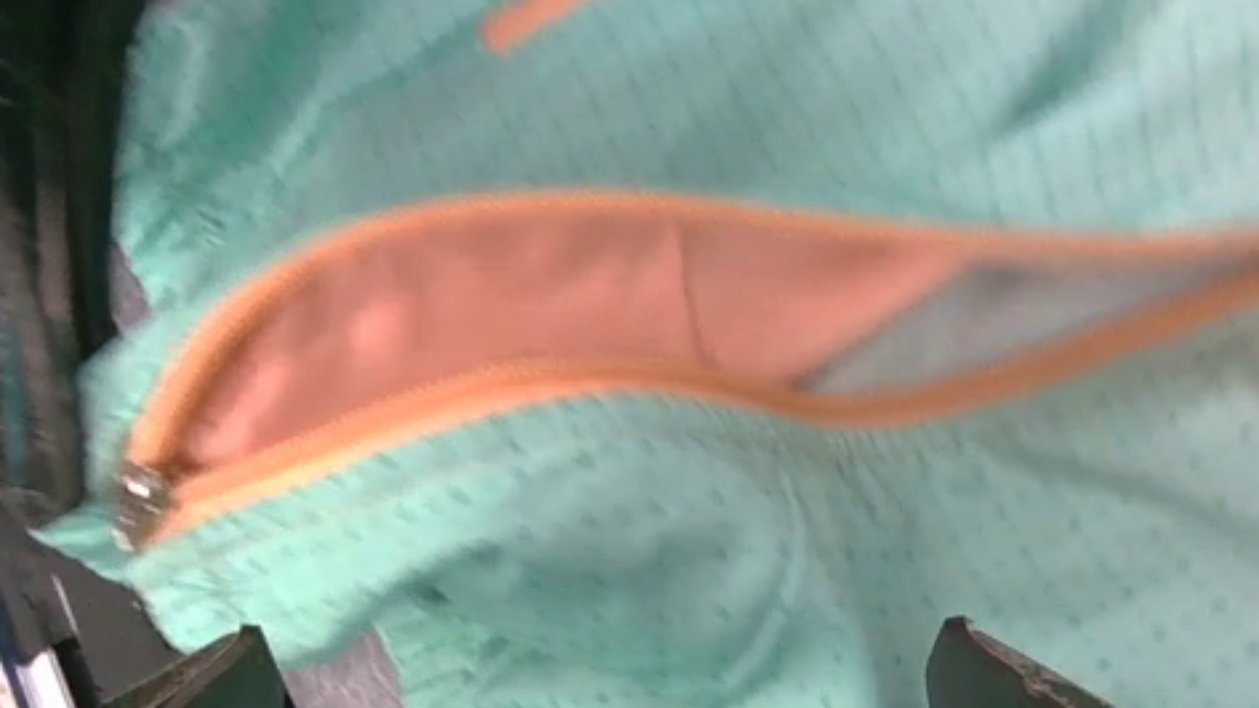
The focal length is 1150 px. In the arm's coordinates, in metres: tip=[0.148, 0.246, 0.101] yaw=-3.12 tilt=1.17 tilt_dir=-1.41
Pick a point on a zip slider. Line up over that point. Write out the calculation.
Zip slider: pixel (145, 488)
Where the gripper would land: (718, 703)
Offset right in the image ≈ -0.089 m
Offset up in the image ≈ 0.035 m
Image right, in the arm's axes = (cos(yaw), sin(yaw)) = (cos(-3.12), sin(-3.12)) = (-1.000, -0.022)
Image up, in the arm's axes = (-sin(yaw), cos(yaw)) = (0.022, -1.000)
Move = offset right · image right + offset up · image up = -0.089 · (-1.000, -0.022) + 0.035 · (0.022, -1.000) = (0.090, -0.033) m
New position = tip + move = (0.148, 0.246) + (0.090, -0.033) = (0.238, 0.213) m
Distance to move = √(0.090² + (-0.033)²) = 0.096 m
Lined up to begin with (within 0.02 m)? 0.096 ≥ 0.02, so no
